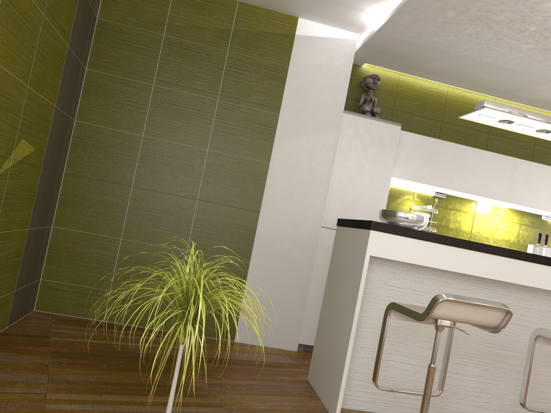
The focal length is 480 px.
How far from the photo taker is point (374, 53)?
4.23m

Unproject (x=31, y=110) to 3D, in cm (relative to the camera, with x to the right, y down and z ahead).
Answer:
(-143, -56, 279)

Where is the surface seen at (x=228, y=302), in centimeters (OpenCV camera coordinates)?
(-14, 29, 143)

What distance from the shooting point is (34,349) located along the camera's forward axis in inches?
112

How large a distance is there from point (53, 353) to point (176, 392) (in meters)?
0.82

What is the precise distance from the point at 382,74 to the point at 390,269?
2405 millimetres

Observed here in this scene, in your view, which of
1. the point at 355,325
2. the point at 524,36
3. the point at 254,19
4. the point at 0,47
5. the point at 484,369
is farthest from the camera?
the point at 254,19

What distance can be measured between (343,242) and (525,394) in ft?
4.30

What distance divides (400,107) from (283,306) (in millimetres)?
2244

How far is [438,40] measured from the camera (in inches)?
147

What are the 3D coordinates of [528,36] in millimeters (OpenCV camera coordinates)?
(1794, -1209, 3388)

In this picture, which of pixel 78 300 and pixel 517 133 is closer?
pixel 78 300

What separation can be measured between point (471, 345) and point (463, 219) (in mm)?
1999

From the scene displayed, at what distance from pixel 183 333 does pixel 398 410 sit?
195 centimetres

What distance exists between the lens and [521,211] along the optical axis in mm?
4864

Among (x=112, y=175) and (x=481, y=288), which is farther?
(x=112, y=175)

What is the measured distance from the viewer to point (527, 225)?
4.88 metres

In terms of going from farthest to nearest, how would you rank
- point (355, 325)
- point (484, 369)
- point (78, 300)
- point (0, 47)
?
point (78, 300) → point (484, 369) → point (355, 325) → point (0, 47)

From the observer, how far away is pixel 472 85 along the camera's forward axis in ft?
14.8

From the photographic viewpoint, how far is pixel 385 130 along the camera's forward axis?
4135 mm

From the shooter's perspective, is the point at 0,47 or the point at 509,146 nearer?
the point at 0,47

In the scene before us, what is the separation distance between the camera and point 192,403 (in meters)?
2.50

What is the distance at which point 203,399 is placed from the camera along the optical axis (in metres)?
2.59
